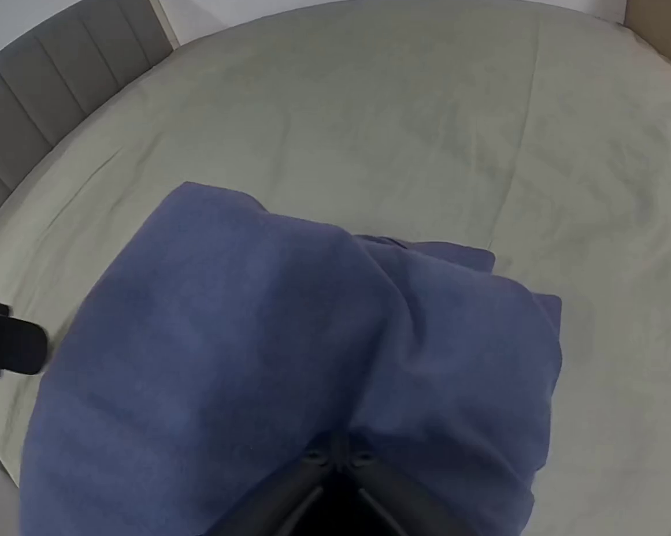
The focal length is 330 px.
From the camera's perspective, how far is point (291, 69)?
386mm

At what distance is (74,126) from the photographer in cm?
70.2

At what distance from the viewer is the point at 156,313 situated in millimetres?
109

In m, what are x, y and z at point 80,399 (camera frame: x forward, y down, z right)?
(0.091, 0.046, -0.095)

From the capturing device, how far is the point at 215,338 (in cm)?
10.7

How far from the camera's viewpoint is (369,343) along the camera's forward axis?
0.106m

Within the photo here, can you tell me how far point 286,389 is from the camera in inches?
4.02

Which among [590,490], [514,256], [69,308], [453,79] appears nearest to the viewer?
[590,490]

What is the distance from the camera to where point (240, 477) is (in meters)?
0.089

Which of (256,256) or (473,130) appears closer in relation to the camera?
(256,256)

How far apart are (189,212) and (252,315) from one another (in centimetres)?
5.1

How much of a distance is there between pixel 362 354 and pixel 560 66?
16.67 inches

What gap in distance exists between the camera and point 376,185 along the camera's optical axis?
0.200 meters

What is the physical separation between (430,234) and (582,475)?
0.135 metres

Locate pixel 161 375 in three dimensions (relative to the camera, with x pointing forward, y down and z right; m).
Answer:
(0.101, 0.037, -0.062)

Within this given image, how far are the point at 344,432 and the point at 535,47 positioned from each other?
0.514 meters

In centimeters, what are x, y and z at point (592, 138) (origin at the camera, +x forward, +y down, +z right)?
(19.7, -10.8, 20.1)

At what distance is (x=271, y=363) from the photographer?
4.14 inches

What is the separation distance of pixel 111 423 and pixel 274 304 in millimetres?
75

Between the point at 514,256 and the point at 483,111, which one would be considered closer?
the point at 514,256

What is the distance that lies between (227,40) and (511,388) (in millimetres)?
943

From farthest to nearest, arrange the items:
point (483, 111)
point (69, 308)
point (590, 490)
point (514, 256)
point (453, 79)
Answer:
point (453, 79), point (483, 111), point (69, 308), point (514, 256), point (590, 490)

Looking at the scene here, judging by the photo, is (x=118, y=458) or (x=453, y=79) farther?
(x=453, y=79)
